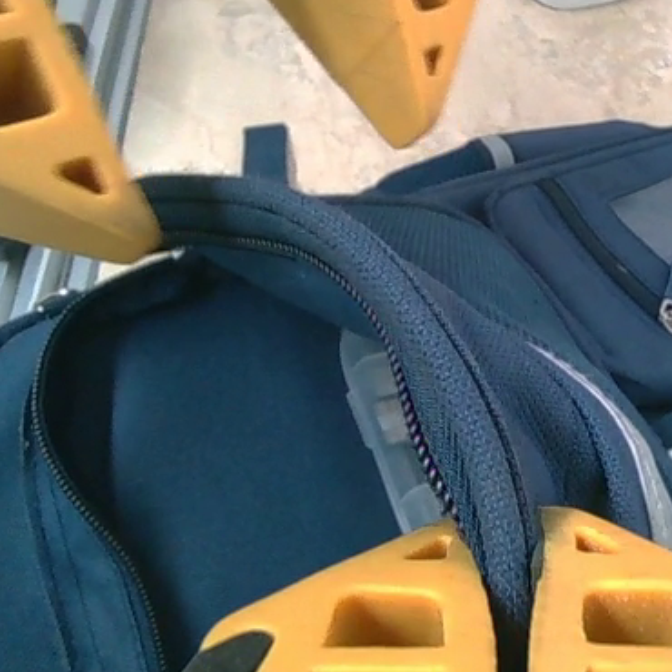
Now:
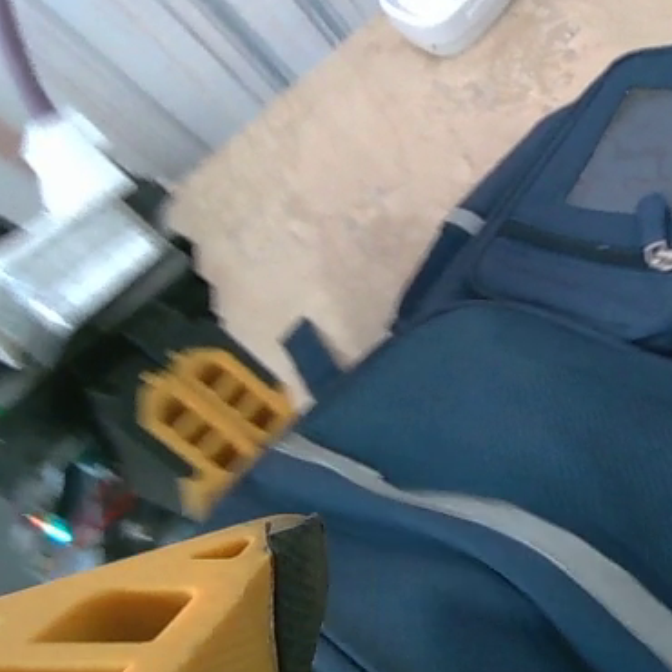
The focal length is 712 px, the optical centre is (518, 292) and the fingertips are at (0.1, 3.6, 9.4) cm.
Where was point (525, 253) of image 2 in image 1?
[551, 220]
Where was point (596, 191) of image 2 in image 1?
[643, 217]
